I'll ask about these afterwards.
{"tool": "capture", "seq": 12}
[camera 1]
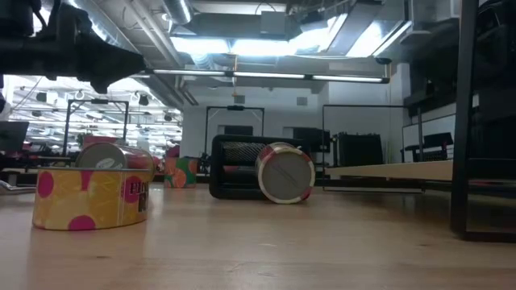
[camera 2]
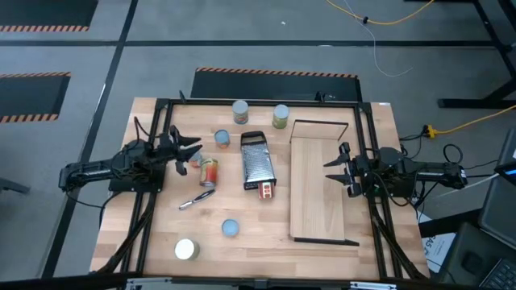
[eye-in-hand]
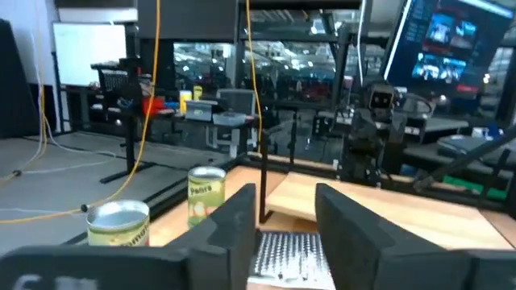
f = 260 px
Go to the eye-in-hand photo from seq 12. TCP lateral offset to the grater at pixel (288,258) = right by 0.023 m
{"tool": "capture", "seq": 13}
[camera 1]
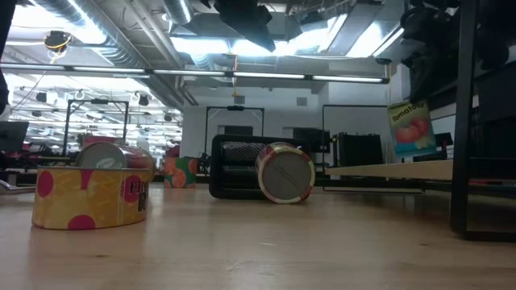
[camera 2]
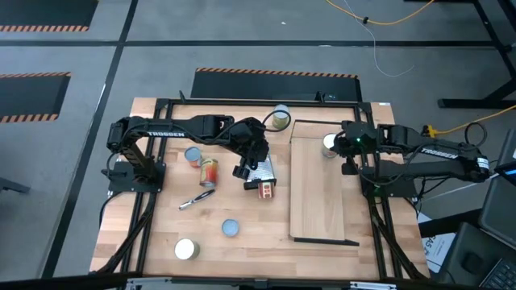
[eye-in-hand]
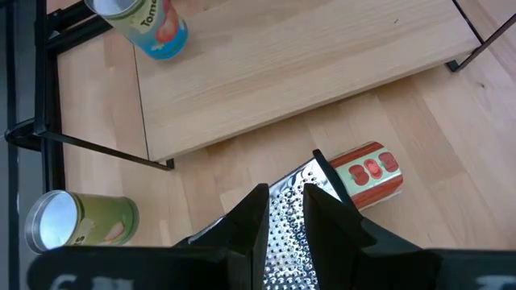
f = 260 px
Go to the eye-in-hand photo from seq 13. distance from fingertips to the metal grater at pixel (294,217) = 0.149 m
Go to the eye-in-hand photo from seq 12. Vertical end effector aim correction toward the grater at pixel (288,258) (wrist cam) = down
